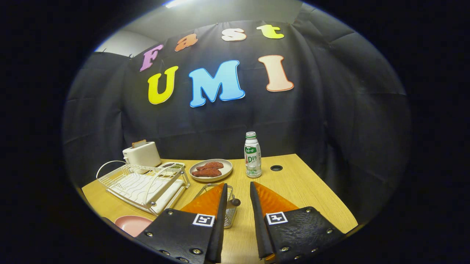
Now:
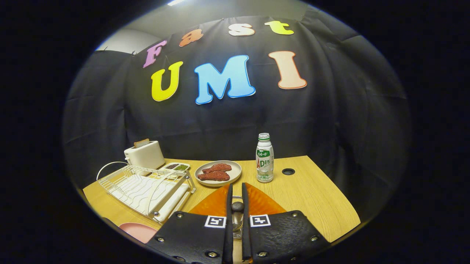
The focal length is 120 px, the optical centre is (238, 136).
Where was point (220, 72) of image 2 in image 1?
[213, 76]
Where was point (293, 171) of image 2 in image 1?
[281, 168]
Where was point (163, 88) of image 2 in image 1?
[159, 91]
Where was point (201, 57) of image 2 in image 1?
[195, 62]
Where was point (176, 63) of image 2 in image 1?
[172, 68]
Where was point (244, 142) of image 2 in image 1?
[236, 142]
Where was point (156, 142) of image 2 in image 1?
[153, 143]
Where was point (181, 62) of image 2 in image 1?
[176, 67]
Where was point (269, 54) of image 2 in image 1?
[259, 58]
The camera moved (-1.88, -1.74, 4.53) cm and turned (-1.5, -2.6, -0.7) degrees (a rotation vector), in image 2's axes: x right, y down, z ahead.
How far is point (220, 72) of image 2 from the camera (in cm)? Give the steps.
Same point in image 1: (213, 76)
Lens distortion: too large to triangulate
Estimated depth ≈ 58.8 cm
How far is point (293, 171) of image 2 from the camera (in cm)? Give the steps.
Same point in image 1: (281, 168)
Lens distortion: too large to triangulate
Estimated depth ≈ 45.1 cm
